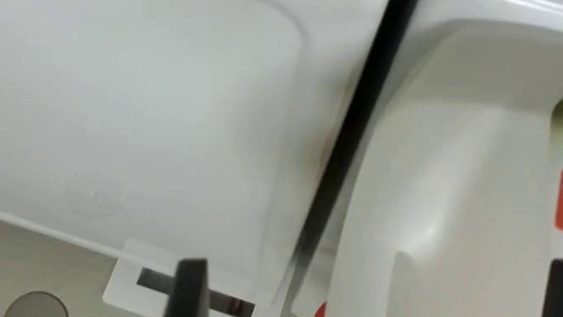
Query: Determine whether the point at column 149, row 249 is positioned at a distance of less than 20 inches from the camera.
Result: No
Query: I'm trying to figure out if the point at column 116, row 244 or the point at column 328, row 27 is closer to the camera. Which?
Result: The point at column 328, row 27
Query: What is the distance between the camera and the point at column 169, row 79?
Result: 16.3 inches
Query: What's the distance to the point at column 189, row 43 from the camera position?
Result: 14.5 inches
